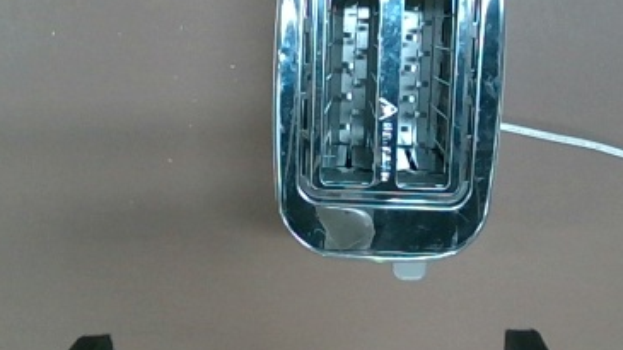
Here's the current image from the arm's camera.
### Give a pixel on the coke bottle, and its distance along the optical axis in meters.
not found

